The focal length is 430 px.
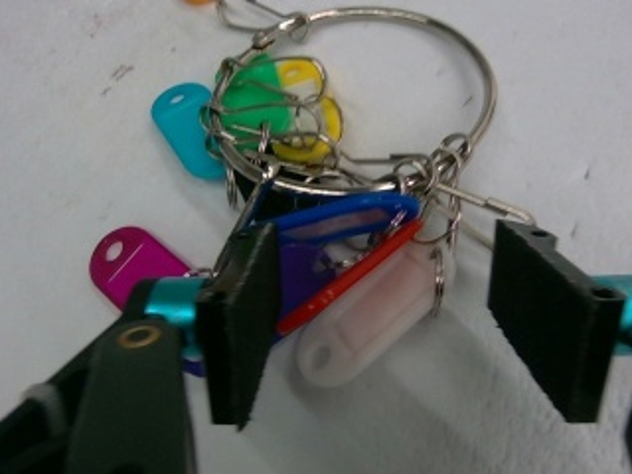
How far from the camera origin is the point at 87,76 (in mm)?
168

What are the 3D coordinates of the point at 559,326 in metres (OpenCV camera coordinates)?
(0.040, 0.015, 0.068)

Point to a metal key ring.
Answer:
(388, 97)

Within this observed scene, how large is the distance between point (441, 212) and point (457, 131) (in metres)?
0.031

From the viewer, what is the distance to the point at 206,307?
65 mm

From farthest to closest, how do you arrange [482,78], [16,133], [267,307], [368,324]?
1. [16,133]
2. [482,78]
3. [368,324]
4. [267,307]

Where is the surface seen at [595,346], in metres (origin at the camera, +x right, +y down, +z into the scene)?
(0.042, 0.017, 0.062)

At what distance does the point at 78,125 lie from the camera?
0.522ft

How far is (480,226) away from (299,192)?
52 millimetres

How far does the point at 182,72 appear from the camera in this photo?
0.160m

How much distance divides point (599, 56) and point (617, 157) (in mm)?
38

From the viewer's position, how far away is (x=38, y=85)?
0.558ft

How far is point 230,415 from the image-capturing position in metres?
0.067

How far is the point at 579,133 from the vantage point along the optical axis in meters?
0.125

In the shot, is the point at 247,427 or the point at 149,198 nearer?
the point at 247,427

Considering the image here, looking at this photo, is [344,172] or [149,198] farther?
[149,198]

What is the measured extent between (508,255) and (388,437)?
54mm

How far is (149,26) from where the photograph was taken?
172mm
